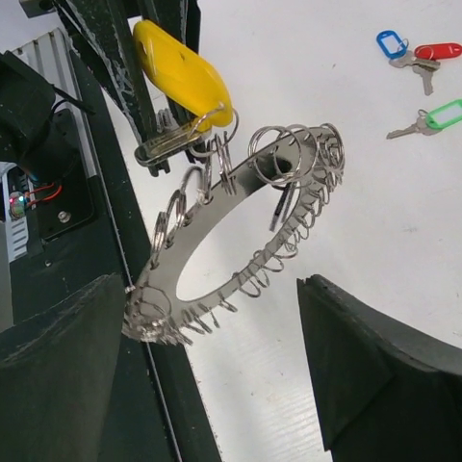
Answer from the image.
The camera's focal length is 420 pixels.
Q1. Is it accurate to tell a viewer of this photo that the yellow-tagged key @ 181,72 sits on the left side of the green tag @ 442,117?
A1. Yes

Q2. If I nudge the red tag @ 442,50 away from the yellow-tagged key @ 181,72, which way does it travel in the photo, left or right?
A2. Right

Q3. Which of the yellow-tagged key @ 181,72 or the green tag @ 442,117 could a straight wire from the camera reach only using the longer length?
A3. The green tag

